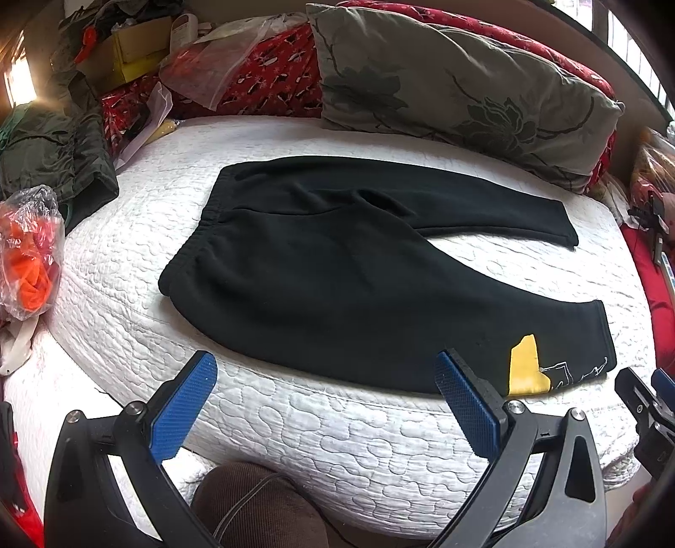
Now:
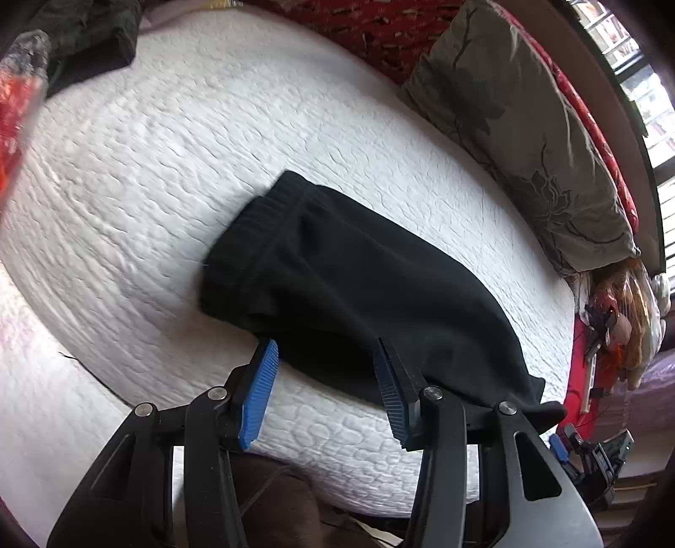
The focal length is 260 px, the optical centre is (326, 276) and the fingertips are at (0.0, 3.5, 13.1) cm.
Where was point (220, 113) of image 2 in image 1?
[171, 202]
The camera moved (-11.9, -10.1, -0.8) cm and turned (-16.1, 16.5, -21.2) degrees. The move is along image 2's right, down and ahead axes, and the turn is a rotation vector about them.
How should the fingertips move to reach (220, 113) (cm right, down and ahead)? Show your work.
Match in image 1: (171, 202)
Lens distortion: too large to triangulate
Depth by eye ≈ 20.4 cm
Right of the camera ≈ -10.4 cm
Down from the camera ≈ -16.1 cm
From the fingertips = (right, down, depth) − fingertips = (-10.4, -16.1, 20.4) − (0.0, 3.5, 13.1) = (-10.4, -19.6, 7.3) cm
Between the fingers? no
